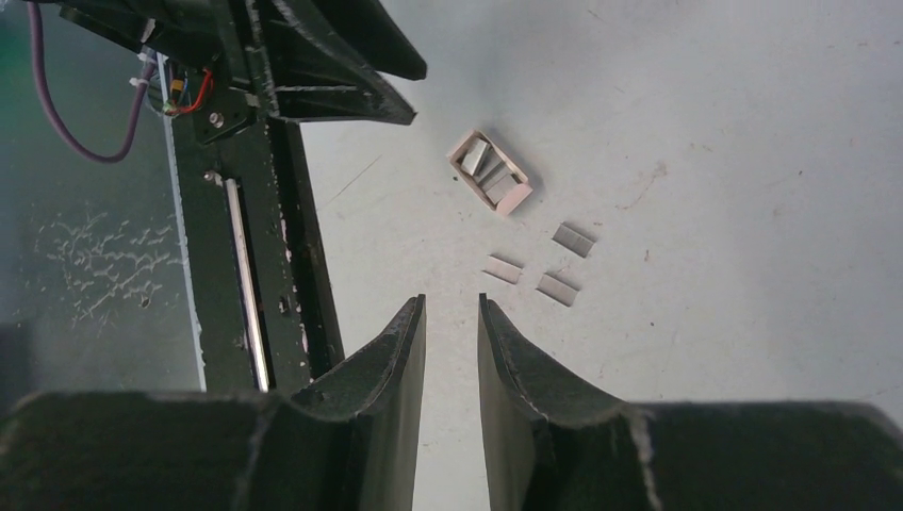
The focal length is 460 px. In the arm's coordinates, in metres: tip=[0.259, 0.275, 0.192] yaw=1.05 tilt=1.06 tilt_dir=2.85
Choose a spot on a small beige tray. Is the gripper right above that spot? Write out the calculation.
Small beige tray: at (522, 191)
Spot straight below the gripper: (548, 309)
Offset right in the image ≈ -0.013 m
Offset up in the image ≈ 0.080 m
Image right, in the arm's axes = (cos(yaw), sin(yaw)) = (cos(1.05), sin(1.05)) = (0.498, 0.867)
Image up, in the arm's axes = (-sin(yaw), cos(yaw)) = (-0.867, 0.498)
Move = offset right × image right + offset up × image up = -0.013 × (0.498, 0.867) + 0.080 × (-0.867, 0.498) = (-0.076, 0.029) m
Goal = tip + move = (0.259, 0.275) + (-0.076, 0.029) = (0.183, 0.304) m
Distance to move = √((-0.076)² + 0.029²) = 0.081 m
Lined up (within 0.02 m)? 0.081 ≥ 0.02, so no
